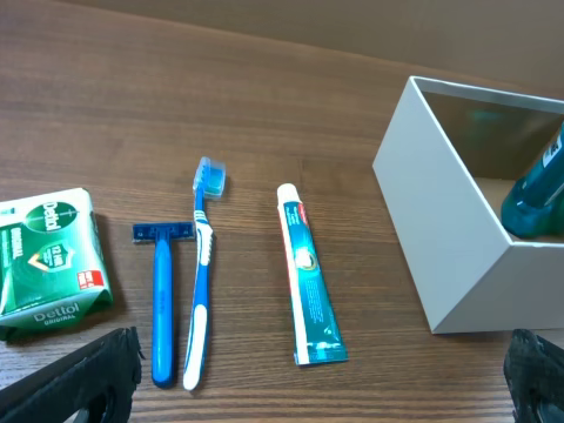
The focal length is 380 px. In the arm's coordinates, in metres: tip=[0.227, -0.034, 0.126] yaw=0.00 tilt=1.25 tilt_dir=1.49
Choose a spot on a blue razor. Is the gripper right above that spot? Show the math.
Blue razor: at (150, 233)
Where the gripper would land: below the picture
Gap right in the picture: about -0.095 m
Gap up in the picture: about 0.136 m
Picture right, in the arm's axes = (cos(yaw), sin(yaw)) = (cos(0.00), sin(0.00)) = (1.000, 0.000)
Picture up, in the arm's axes = (-sin(yaw), cos(yaw)) = (0.000, 1.000)
Move = gap right * picture right + gap up * picture up = -0.095 * (1.000, 0.000) + 0.136 * (0.000, 1.000) = (-0.095, 0.136) m
New position = tip + move = (0.227, -0.034) + (-0.095, 0.136) = (0.132, 0.102) m
Distance to move = sqrt((-0.095)^2 + 0.136^2) = 0.166 m
Lined up (within 0.02 m)? 0.166 >= 0.02, so no
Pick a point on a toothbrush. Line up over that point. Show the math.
Toothbrush: at (210, 170)
Where the gripper would land: below the picture
Gap right in the picture: about -0.069 m
Gap up in the picture: about 0.210 m
Picture right, in the arm's axes = (cos(yaw), sin(yaw)) = (cos(0.00), sin(0.00)) = (1.000, 0.000)
Picture up, in the arm's axes = (-sin(yaw), cos(yaw)) = (0.000, 1.000)
Move = gap right * picture right + gap up * picture up = -0.069 * (1.000, 0.000) + 0.210 * (0.000, 1.000) = (-0.069, 0.210) m
New position = tip + move = (0.227, -0.034) + (-0.069, 0.210) = (0.158, 0.176) m
Distance to move = sqrt((-0.069)^2 + 0.210^2) = 0.221 m
Lined up before the move (within 0.02 m)? 0.221 >= 0.02, so no
